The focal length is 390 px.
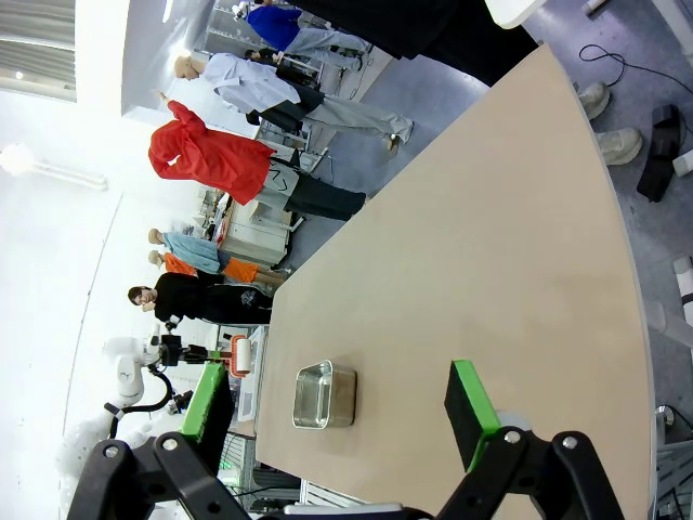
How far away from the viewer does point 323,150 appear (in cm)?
430.9

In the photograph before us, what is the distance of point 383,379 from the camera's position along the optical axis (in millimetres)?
619

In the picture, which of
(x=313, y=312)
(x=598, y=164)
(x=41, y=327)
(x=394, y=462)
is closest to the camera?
(x=598, y=164)

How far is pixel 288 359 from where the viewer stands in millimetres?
1081

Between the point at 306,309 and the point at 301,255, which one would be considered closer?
the point at 306,309

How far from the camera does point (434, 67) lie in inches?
97.25

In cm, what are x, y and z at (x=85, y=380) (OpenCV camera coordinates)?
(-299.7, 128.9, 364.8)

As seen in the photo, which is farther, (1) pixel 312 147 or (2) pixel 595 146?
(1) pixel 312 147

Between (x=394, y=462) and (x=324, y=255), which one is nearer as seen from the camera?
(x=394, y=462)

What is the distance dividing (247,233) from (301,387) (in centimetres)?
320.4

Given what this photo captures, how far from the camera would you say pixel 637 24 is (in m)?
1.011

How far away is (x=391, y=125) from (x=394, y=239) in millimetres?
2069

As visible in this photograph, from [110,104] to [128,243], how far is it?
70.93 inches

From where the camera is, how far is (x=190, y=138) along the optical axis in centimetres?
234.0

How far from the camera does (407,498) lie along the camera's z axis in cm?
47.4

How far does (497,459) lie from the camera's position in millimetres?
85

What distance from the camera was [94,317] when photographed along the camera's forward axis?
398.6 centimetres

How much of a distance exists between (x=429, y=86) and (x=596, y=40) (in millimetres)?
1393

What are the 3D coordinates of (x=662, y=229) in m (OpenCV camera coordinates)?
(0.967, -0.119, 0.925)

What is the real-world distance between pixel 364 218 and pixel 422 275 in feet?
0.944

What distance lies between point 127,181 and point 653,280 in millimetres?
5475

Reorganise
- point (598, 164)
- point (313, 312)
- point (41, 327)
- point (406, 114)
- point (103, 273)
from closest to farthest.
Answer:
point (598, 164), point (313, 312), point (406, 114), point (41, 327), point (103, 273)

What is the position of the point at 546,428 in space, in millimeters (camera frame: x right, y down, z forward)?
(195, 157, 329)
